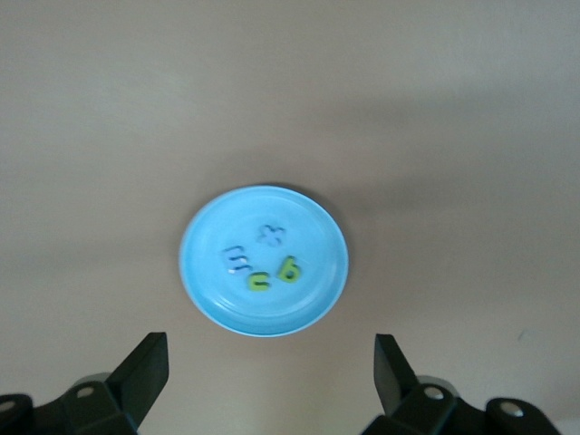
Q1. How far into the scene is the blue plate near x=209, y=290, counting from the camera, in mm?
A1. 448

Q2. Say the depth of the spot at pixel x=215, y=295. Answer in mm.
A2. 450

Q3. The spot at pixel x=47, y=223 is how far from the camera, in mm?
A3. 421

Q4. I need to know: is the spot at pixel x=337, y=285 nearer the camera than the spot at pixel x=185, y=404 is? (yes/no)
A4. yes

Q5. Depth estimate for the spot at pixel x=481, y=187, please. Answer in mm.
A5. 430

